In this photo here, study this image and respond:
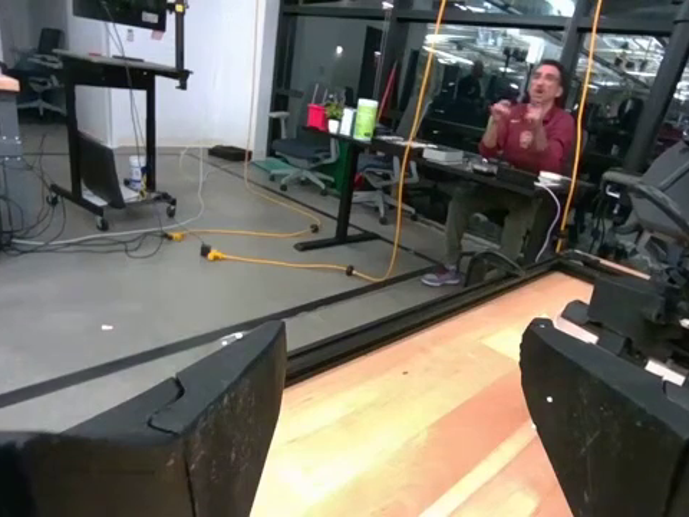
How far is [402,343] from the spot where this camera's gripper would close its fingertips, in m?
0.373

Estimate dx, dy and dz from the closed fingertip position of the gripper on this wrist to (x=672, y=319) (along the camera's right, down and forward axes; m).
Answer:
(0.210, 0.021, 0.198)

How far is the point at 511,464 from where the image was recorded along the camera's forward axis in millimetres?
334

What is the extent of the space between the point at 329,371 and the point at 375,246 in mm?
2695

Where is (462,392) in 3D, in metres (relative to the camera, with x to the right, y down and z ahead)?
(0.106, 0.120, 0.409)

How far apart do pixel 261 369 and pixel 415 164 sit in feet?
7.911

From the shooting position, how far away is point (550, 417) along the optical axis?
0.088 metres

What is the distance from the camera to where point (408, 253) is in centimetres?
304.8

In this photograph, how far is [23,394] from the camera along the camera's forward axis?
1.417 m

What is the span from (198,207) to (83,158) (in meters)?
0.815

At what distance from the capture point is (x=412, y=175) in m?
2.505

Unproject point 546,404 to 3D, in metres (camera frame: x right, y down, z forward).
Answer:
(0.040, 0.029, 0.090)

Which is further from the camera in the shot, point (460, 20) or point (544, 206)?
point (460, 20)

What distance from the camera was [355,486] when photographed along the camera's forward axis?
0.976 ft

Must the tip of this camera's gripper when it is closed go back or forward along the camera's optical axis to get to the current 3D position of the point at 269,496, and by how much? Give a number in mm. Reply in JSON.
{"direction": "forward", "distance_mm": 173}

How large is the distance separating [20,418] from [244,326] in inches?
31.98

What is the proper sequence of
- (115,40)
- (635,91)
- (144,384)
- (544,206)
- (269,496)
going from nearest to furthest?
1. (269,496)
2. (144,384)
3. (544,206)
4. (635,91)
5. (115,40)

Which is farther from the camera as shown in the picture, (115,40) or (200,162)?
(200,162)

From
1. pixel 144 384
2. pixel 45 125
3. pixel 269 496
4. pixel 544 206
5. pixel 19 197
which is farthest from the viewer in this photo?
pixel 45 125

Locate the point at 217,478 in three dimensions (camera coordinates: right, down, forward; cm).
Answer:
(-1.9, 3.3, 6.9)

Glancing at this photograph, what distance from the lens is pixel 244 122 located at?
166.70 inches

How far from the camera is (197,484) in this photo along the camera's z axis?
63 millimetres

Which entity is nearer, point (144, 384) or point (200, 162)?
point (144, 384)

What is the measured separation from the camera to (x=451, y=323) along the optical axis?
0.531 meters

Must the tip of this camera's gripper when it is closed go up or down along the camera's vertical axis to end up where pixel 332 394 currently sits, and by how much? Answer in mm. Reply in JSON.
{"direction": "down", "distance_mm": 91}

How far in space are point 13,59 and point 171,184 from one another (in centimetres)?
144.2

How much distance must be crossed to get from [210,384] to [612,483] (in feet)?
0.212
